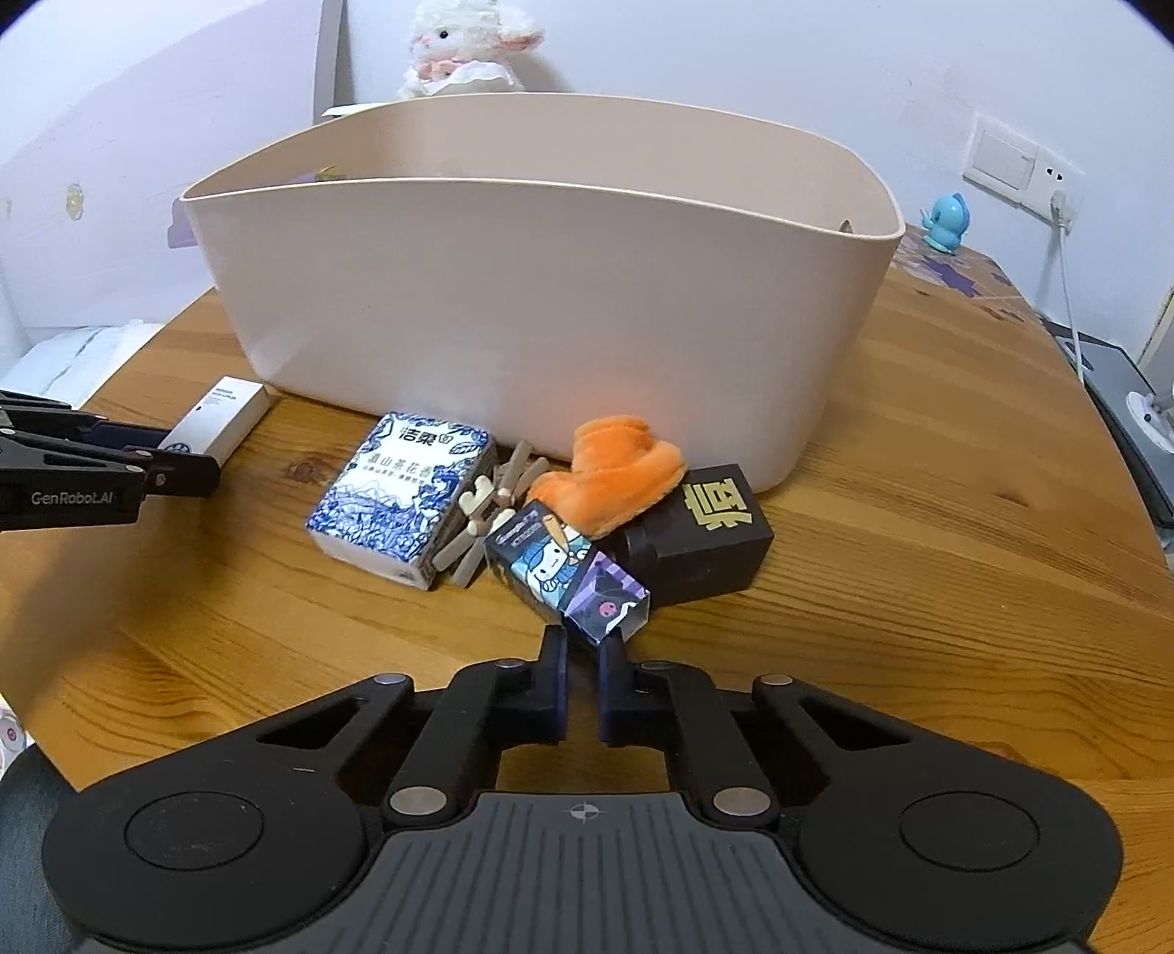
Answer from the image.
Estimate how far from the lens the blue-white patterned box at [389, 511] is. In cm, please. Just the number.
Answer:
17.6
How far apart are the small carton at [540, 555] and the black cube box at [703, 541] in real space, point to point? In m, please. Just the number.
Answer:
0.049
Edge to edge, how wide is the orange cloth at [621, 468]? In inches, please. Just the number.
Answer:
1.5
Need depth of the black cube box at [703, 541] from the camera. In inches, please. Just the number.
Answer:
6.4
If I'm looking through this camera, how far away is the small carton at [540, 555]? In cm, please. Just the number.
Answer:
16.2
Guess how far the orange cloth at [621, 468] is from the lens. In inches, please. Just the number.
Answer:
6.2
